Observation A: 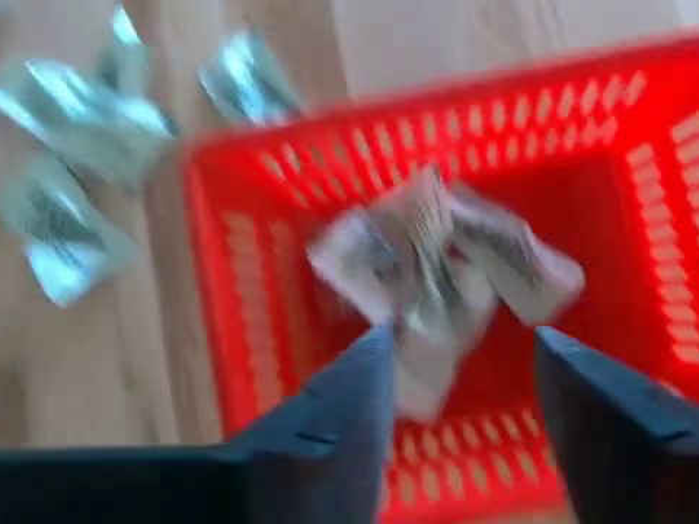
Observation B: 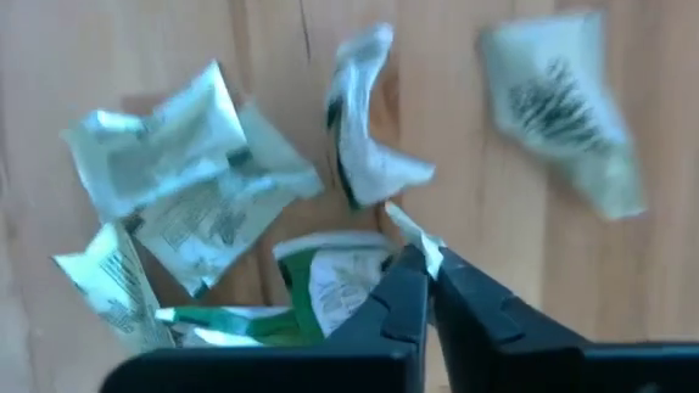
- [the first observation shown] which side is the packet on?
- left
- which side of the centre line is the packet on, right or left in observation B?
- right
